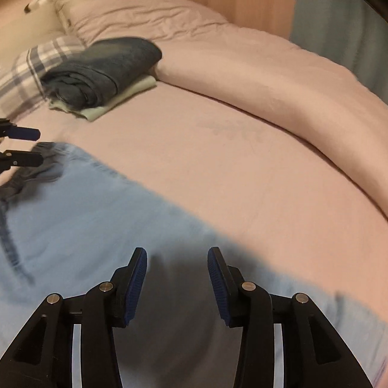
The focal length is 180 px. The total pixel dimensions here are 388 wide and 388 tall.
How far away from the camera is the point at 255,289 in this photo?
73 mm

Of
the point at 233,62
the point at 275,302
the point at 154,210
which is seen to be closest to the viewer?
the point at 275,302

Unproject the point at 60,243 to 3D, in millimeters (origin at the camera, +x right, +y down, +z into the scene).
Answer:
(-129, 47, 139)

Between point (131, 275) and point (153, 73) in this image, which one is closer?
point (131, 275)

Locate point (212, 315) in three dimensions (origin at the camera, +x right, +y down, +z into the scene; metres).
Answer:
(0.016, 0.092, 0.119)

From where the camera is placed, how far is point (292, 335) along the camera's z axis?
4.9cm

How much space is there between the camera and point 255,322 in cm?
5.2

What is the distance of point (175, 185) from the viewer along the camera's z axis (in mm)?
194

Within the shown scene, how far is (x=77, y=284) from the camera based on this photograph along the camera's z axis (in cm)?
12.0

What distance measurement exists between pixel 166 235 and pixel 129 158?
11.4 cm

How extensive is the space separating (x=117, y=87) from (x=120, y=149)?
0.144 m

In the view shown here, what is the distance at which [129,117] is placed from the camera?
0.275 meters

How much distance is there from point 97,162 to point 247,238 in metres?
0.192

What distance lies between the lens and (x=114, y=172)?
0.644 ft

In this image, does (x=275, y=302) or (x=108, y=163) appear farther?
(x=108, y=163)

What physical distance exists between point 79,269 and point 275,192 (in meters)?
0.217

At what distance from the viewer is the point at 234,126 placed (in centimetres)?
27.0
